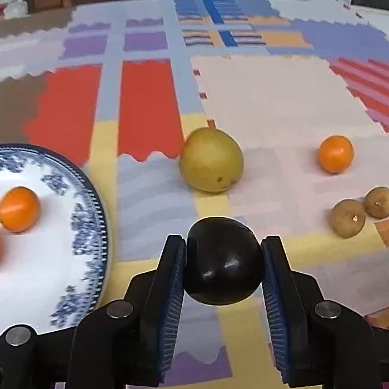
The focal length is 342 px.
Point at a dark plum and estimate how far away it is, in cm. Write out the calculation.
Pixel: (223, 261)
Edge pixels: (223, 217), (223, 306)
Size in the image = 306 - 217 = 89 px
Real size ≈ 2.9 cm
Depth = focal length * real size / size in the image = 342 * 2.9 / 89 = 11.1 cm
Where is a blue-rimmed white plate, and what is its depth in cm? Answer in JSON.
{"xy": [85, 226], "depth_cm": 21.9}
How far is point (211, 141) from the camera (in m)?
0.242
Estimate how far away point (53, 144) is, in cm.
29.0
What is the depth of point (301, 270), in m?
0.223
